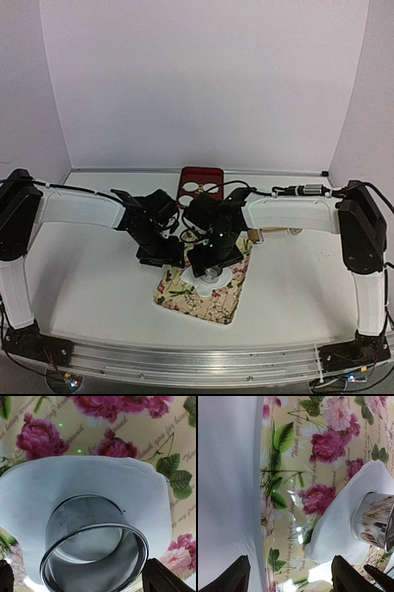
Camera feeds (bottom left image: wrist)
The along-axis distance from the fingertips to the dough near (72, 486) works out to 4 cm.
